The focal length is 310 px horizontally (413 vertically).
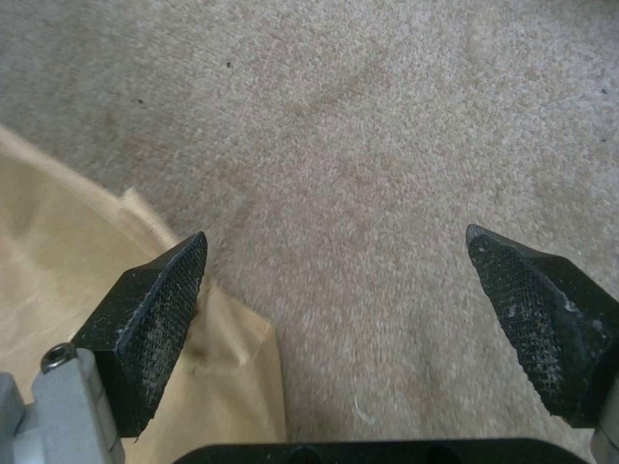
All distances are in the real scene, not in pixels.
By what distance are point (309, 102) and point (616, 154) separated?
0.207m

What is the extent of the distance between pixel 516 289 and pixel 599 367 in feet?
0.093

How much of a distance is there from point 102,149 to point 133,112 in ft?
0.083

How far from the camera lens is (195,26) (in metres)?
0.209

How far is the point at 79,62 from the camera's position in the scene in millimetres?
198

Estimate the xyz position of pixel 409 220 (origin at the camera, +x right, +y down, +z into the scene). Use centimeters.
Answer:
(6.0, -0.6, 19.0)

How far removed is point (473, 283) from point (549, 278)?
10.5 centimetres

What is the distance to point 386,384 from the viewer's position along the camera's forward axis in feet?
0.555

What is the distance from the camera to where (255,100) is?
0.658 ft

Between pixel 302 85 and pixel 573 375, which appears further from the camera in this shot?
pixel 302 85

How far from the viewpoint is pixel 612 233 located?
0.635 ft

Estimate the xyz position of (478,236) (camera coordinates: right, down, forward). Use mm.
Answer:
(63, 1, 116)

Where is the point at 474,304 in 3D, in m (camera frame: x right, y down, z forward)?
(0.096, 0.032, 0.180)

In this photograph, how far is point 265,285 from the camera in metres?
0.177

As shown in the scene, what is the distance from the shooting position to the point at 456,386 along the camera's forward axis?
17.0 cm

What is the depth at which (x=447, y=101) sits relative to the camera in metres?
0.208

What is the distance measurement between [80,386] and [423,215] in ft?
0.577

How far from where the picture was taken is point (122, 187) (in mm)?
183

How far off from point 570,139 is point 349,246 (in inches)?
6.39

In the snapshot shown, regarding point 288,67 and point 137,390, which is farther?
point 288,67

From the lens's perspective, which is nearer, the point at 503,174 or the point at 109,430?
the point at 109,430
